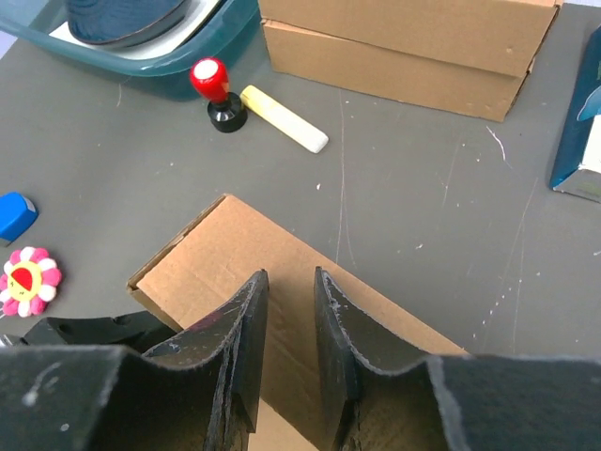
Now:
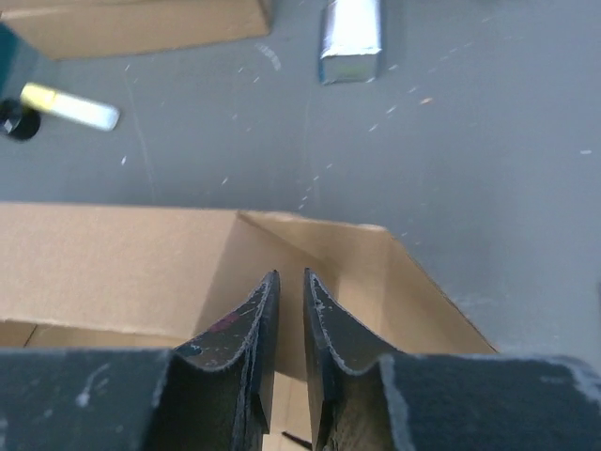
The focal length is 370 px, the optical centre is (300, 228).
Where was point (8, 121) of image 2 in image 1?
[225, 112]
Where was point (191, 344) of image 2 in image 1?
on the gripper
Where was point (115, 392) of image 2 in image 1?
on the gripper
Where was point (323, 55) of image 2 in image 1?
[578, 167]
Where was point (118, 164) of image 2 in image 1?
[313, 188]
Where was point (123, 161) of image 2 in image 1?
[318, 186]
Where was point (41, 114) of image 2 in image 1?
[249, 114]
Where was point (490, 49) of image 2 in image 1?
out of view
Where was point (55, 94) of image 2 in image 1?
[274, 104]
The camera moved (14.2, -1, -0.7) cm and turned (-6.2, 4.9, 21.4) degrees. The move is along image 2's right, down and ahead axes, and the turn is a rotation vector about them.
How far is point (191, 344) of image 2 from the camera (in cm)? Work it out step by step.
Same point in image 1: it moves with the camera, so can't triangulate
Depth ~ 7.8 cm
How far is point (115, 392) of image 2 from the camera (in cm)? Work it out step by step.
Same point in image 1: it moves with the camera, so can't triangulate
Depth ~ 3.1 cm
